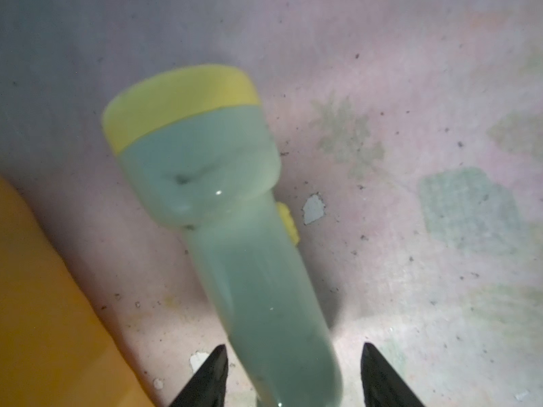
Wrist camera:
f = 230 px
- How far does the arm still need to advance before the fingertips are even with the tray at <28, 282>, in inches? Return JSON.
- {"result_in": 0.4}
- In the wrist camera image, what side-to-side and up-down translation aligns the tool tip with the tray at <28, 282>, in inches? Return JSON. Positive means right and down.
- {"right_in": -4.4, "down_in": -0.9}
